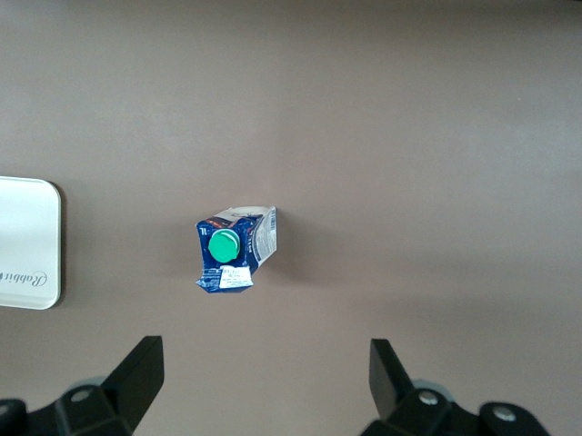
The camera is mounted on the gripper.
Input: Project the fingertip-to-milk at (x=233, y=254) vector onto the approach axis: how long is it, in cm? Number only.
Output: 20.6
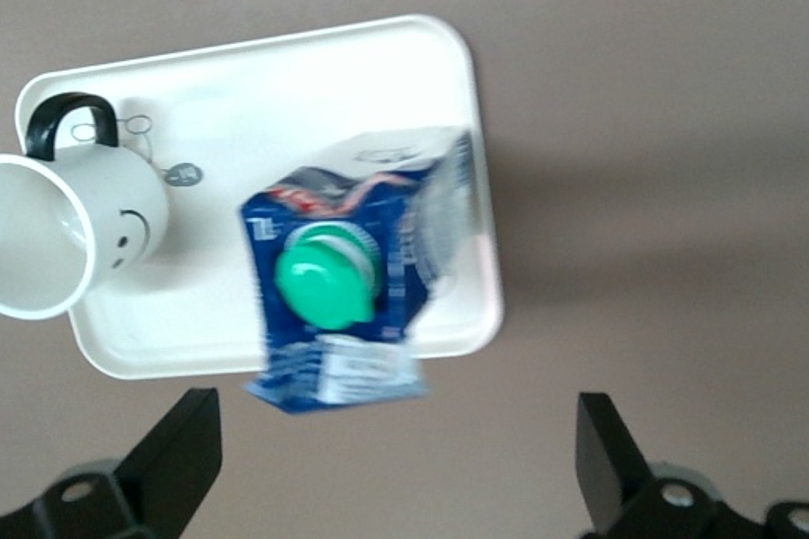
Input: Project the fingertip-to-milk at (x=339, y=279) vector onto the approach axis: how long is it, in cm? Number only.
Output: 3.0
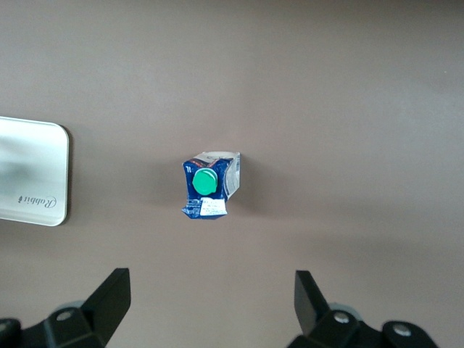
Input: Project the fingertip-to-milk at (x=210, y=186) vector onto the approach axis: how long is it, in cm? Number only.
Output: 20.7
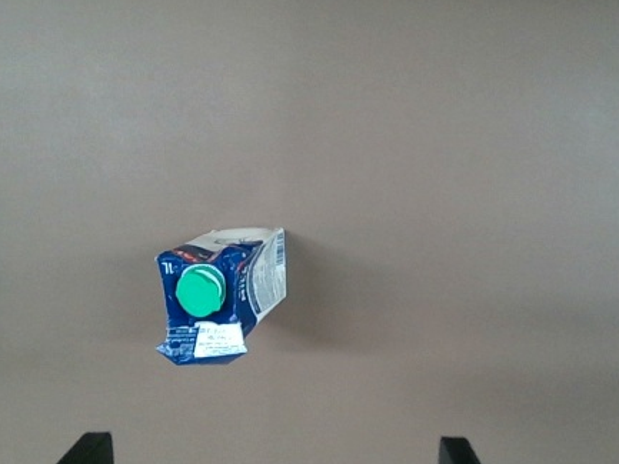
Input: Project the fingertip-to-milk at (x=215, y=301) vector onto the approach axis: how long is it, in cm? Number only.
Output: 20.4
